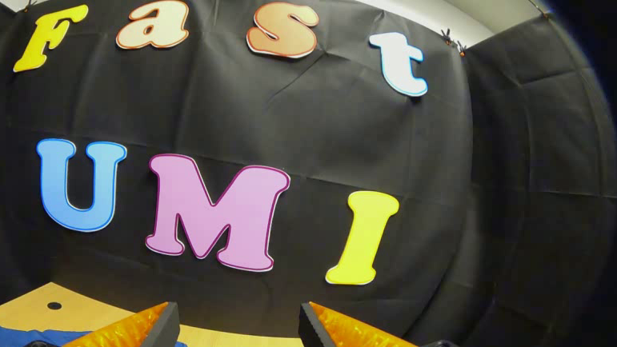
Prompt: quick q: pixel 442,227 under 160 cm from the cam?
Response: Yep

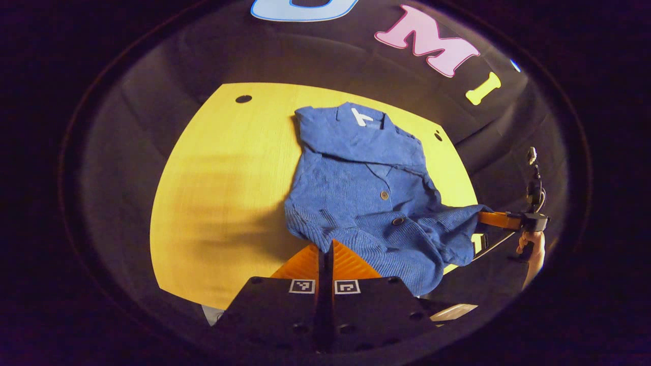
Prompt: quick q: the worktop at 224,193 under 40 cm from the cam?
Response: Yep

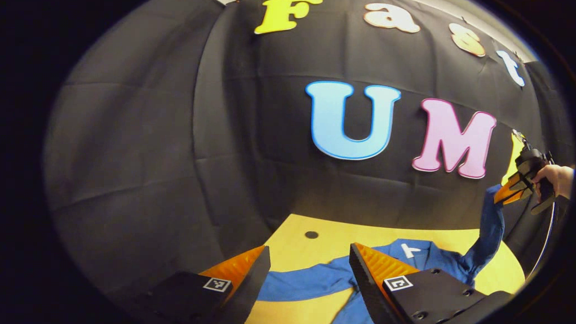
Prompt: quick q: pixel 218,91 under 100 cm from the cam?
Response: Yep

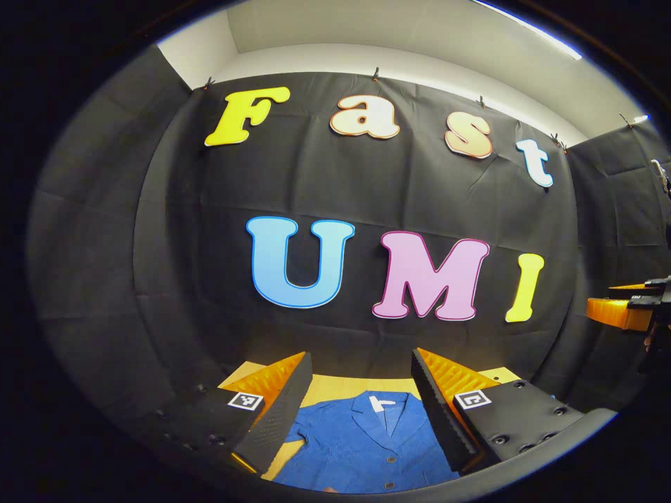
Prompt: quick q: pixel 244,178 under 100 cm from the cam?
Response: Yep

